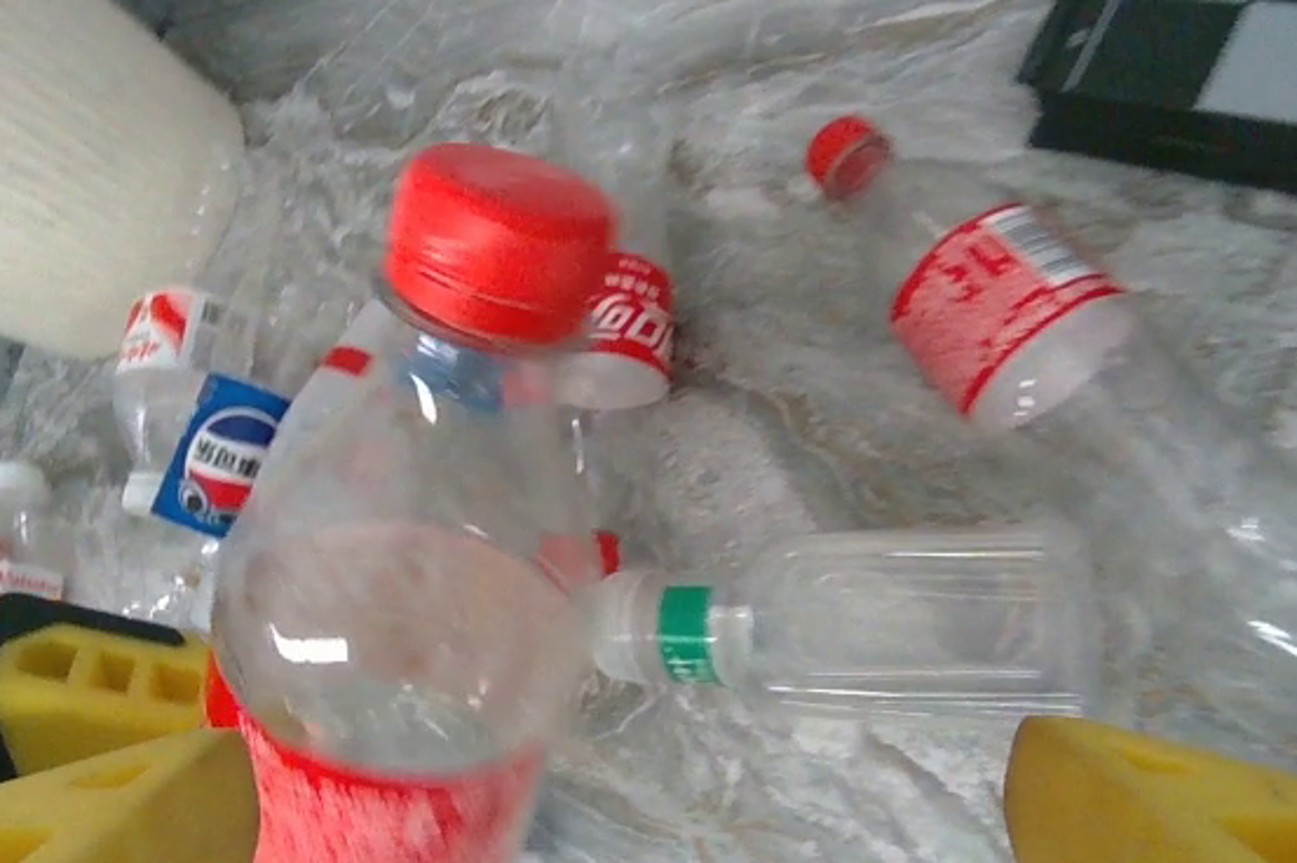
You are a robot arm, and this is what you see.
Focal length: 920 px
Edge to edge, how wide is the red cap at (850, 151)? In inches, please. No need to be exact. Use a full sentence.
The breadth of the red cap at (850, 151) is about 1 in.
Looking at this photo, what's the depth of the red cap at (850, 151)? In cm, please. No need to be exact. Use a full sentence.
The red cap at (850, 151) appears at a camera distance of 34 cm.
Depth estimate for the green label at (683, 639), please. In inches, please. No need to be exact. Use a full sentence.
The range from the camera to the green label at (683, 639) is 12 in.
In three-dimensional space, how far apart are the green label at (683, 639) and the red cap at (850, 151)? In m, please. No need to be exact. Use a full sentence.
The estimated distance from the red cap at (850, 151) to the green label at (683, 639) is 0.19 m.
